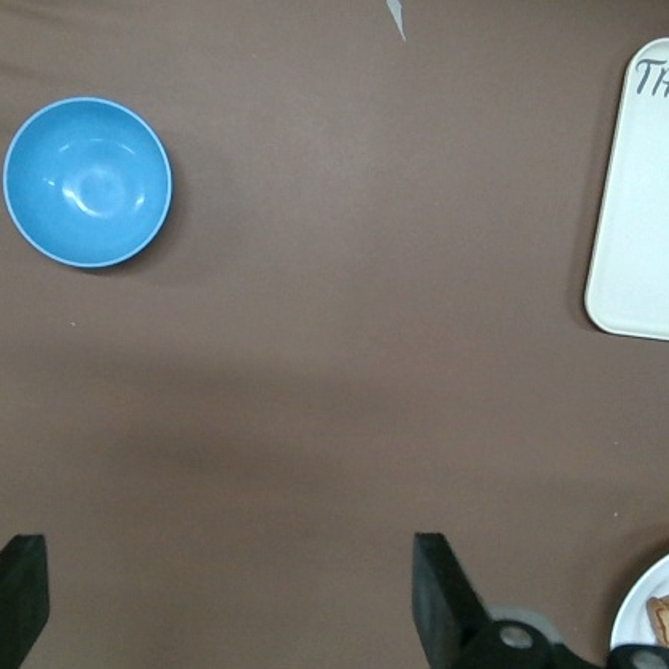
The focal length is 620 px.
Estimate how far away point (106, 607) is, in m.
0.59
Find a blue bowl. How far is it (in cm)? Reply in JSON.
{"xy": [87, 170], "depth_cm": 52.9}
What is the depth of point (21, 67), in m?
0.53
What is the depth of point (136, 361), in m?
0.56
